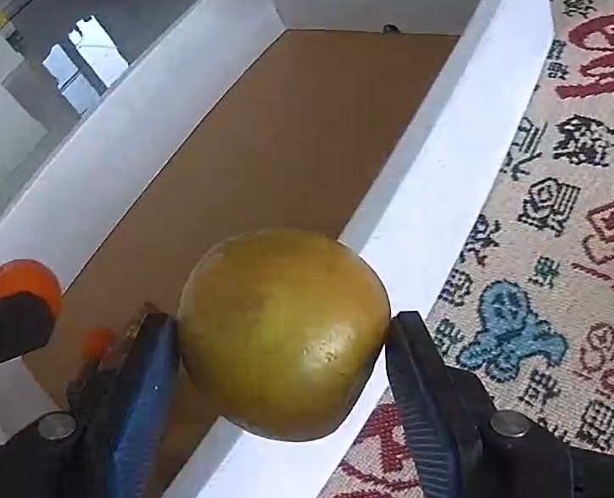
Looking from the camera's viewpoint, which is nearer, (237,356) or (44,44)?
(237,356)

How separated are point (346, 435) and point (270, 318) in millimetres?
184

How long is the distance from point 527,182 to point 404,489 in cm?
20.6

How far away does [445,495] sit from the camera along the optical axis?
0.243 feet

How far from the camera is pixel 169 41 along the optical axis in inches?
17.64

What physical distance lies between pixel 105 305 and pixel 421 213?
0.283m

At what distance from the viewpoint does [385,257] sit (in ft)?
0.791

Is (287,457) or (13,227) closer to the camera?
(287,457)

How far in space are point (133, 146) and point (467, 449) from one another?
443 mm

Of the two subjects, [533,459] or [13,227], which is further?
[13,227]

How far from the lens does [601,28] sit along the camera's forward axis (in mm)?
364

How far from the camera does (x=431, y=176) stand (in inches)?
10.10

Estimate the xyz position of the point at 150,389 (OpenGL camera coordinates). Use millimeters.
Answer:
(-29, -27, -93)

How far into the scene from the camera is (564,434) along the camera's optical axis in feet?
0.760

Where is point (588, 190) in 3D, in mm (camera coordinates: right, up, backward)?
(180, 33, -298)

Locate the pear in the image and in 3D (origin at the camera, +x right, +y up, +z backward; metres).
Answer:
(285, 334), at (-0.004, -0.018, -0.108)

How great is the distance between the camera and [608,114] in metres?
0.320

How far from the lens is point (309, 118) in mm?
443
